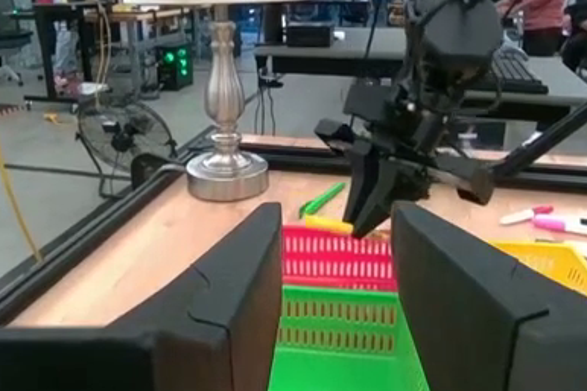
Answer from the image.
Which horizontal way, in image terms, does the green basket seen at 347,358 need to be moved to align with the gripper?
Answer: Left
In the camera frame, which vertical direction should the end effector take to avoid the green basket seen at 347,358: down or up?
Answer: Up
From the red basket seen at 330,259, which vertical direction in the image leads to the green basket seen at 347,358? Say up or down.
Answer: Down
